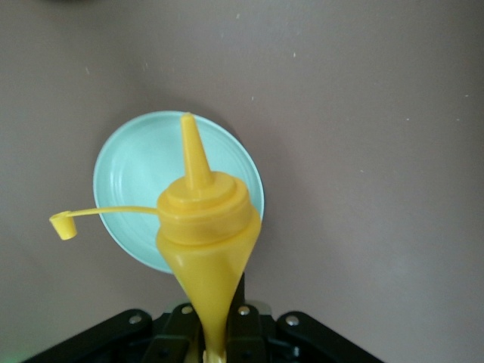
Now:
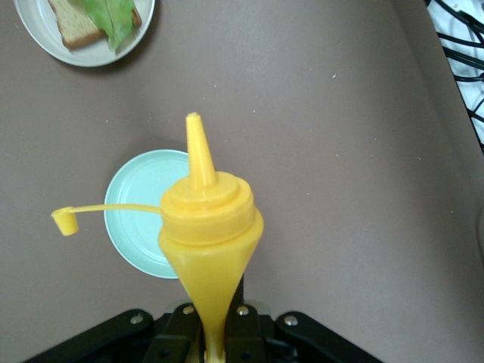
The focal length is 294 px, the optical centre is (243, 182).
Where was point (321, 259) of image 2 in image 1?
[371, 252]
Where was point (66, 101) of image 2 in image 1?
[26, 41]
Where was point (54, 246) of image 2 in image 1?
[39, 231]
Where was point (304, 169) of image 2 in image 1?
[360, 139]
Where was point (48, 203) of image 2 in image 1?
[23, 181]
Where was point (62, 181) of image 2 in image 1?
[37, 152]
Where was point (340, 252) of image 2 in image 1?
[397, 244]
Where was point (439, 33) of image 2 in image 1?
out of view
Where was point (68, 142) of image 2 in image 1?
[38, 100]
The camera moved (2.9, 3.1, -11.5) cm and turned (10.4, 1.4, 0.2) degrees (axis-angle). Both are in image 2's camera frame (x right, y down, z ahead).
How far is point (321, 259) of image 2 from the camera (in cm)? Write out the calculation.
In image 1: (371, 252)
Lens distortion: small
Corrected for the turn = (371, 252) rotated by (-10.4, -1.4, -0.2) degrees = (371, 310)
Shift in y = 310 - 259 = 51 px
Pixels from centre = 310 - 182 = 128 px
Depth = (focal length × move down - pixels from centre × move ahead) / shift = (294 × 3.1 - 128 × (-11.5)) / 51 = (911.4 - (-1472)) / 51 = 2383.4 / 51 = 46.7 cm
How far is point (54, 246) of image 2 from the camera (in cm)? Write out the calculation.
In image 1: (39, 231)
Lens distortion: small
Corrected for the turn = (39, 231) rotated by (-10.4, -1.4, -0.2) degrees = (18, 290)
Shift in y = 290 - 246 = 44 px
Pixels from centre = 290 - 182 = 108 px
Depth = (focal length × move down - pixels from centre × move ahead) / shift = (294 × 3.1 - 108 × (-11.5)) / 44 = (911.4 - (-1242)) / 44 = 2153.4 / 44 = 48.9 cm
